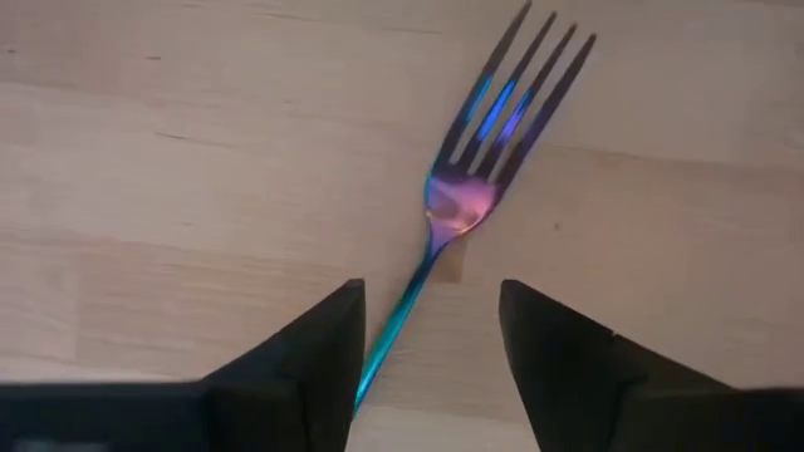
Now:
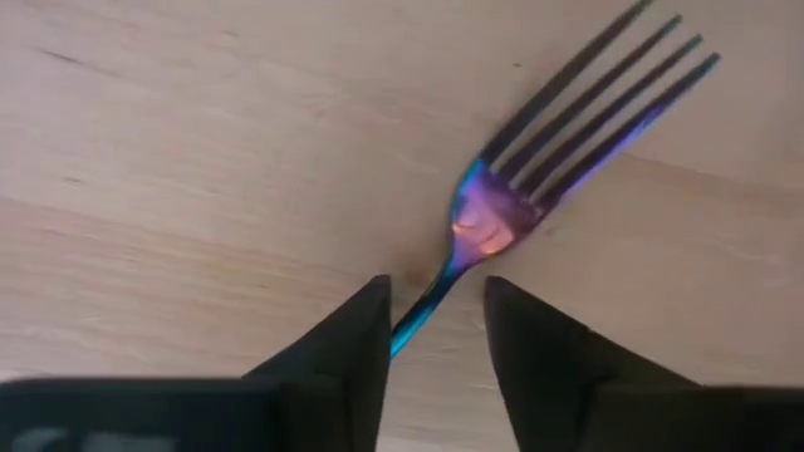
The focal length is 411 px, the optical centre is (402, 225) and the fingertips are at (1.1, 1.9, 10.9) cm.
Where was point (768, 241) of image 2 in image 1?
[773, 218]
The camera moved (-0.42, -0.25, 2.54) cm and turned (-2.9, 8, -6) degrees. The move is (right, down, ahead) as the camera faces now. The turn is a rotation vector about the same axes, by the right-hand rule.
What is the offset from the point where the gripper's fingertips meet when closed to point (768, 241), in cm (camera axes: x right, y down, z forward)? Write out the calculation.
Match in image 1: (773, 218)
Lens distortion: small
Corrected for the turn = (773, 218) rotated by (2.9, -8, 6) degrees = (680, 231)
Disparity in x = 680 - 768 = -88 px
Pixels from centre = 680 - 402 = 278 px
Depth = (focal length * move right - pixels from centre * move ahead) / disparity = (411 * (-0.42) - 278 * 2.54) / (-88) = (-172.62 - 706.12) / (-88) = -878.74 / (-88) = 10.0 cm
Right of the camera = (x - centre x) * depth / focal length = (768 - 402) * 10.0 / 411 = 8.9 cm
Down from the camera = (y - centre y) * depth / focal length = (241 - 225) * 10.0 / 411 = 0.4 cm
Offset = (right, down, depth) - fingertips = (8.9, 0.4, 10.0) - (1.1, 1.9, 10.9) = (7.8, -1.5, -0.9) cm
Between the fingers? no
